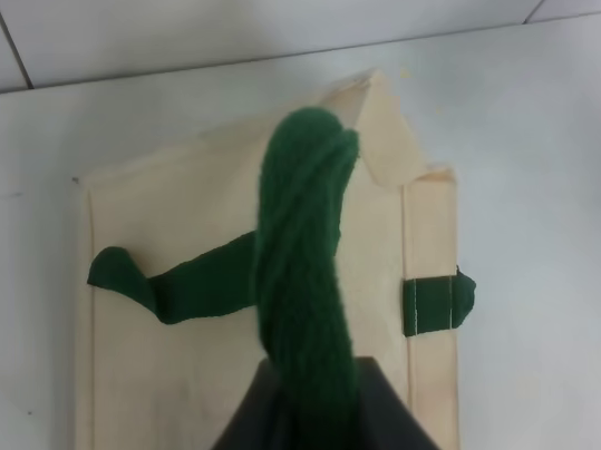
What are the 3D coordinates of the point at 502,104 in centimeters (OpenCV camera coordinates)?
(15.5, -9.3, 52.7)

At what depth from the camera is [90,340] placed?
0.431m

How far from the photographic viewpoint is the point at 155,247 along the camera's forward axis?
1.428 ft

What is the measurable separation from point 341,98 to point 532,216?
168 millimetres

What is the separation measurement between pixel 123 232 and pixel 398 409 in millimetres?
368

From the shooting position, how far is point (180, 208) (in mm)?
441

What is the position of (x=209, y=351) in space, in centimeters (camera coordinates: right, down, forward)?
(-5.7, 7.9, 42.2)

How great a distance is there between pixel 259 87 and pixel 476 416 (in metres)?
0.278

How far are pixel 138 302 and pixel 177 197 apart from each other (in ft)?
0.240

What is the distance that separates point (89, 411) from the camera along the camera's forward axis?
16.58 inches

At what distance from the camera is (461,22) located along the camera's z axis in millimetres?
523

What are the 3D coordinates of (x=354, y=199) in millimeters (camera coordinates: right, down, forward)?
(37, -17, 467)

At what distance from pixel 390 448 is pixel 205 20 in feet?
1.288

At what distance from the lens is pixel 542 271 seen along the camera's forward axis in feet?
1.637

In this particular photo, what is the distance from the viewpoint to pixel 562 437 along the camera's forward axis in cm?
47.1

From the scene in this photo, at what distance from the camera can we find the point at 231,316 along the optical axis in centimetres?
42.6

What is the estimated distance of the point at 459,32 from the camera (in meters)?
0.536

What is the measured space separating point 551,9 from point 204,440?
41.2 cm
